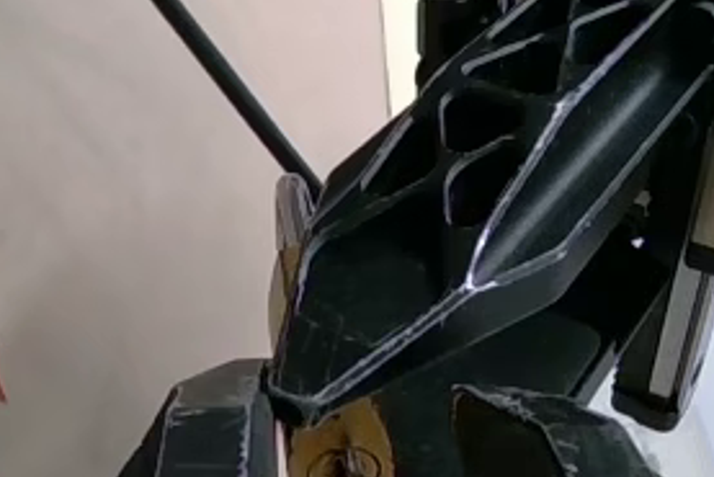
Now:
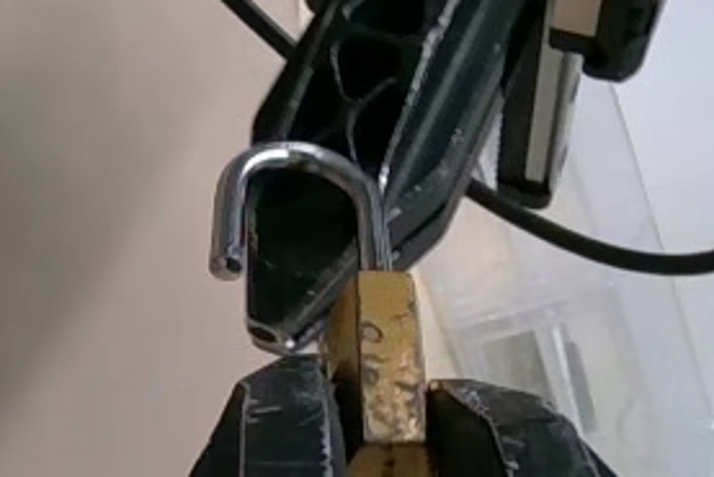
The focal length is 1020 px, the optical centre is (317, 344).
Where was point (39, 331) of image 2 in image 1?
hidden
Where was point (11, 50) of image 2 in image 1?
[152, 209]
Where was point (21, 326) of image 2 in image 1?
hidden
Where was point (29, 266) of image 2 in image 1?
hidden
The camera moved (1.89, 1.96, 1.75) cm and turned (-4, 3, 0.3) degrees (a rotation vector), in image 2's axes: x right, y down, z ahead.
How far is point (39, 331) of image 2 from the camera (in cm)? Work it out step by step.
Same point in image 1: hidden, so can't triangulate
Estimated depth ≈ 25.4 cm
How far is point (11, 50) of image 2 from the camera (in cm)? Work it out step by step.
Same point in image 1: (152, 209)
Lens distortion: small
With the camera's turn undone = (152, 209) rotated by (4, -3, -0.3) degrees = (93, 135)
Disparity in y = 135 - 50 = 85 px
Pixels from centre = 135 - 344 = -209 px
Depth = (focal length * move down - pixels from centre * move ahead) / disparity = (1020 * 1.96 - (-209) * 1.75) / 85 = (1999.2 - (-365.75)) / 85 = 2364.95 / 85 = 27.8 cm
